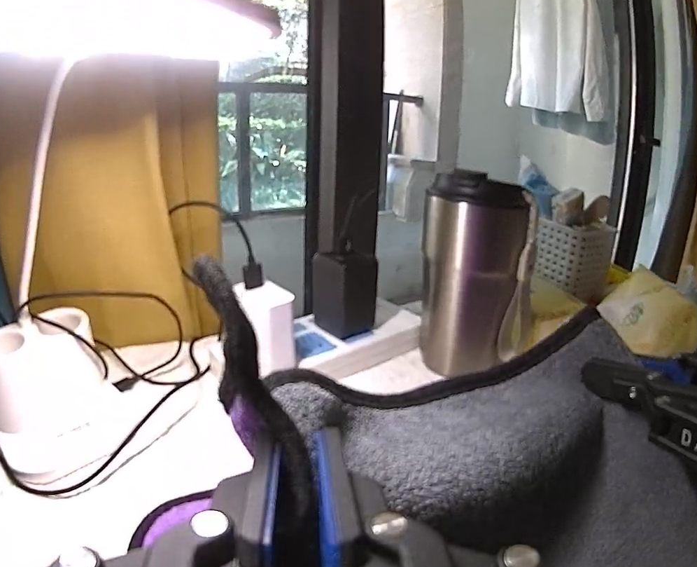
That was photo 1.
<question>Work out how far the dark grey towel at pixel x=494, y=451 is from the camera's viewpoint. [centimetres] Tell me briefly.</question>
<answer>13.6 cm or so.</answer>
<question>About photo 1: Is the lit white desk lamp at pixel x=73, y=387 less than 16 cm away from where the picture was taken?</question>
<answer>No</answer>
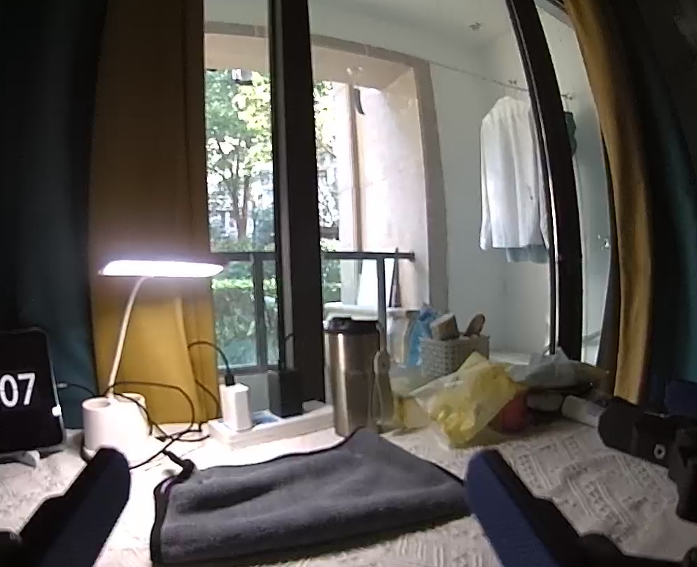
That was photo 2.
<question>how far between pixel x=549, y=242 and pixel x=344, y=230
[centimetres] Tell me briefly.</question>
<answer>Looks like 210.5 cm.</answer>
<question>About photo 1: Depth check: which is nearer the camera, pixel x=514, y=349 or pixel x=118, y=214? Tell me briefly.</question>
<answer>Pixel x=118, y=214 is in front.</answer>
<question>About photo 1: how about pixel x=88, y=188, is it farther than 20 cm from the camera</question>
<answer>Yes</answer>
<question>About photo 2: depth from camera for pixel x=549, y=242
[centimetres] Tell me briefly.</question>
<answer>I'd estimate 120.7 cm.</answer>
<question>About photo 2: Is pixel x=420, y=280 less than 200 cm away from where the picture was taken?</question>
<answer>No</answer>
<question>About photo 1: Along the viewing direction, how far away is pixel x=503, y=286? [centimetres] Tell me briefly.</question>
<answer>Its depth is about 32.1 cm.</answer>
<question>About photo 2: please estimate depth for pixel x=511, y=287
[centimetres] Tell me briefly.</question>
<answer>Maybe 270.9 cm.</answer>
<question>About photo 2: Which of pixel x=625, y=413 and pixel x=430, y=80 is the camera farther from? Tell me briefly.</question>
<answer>That would be pixel x=430, y=80.</answer>
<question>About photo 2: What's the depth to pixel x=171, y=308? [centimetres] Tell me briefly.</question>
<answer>Somewhere near 55.3 cm.</answer>
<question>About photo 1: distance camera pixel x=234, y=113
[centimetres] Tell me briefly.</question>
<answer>Approximately 190.5 cm.</answer>
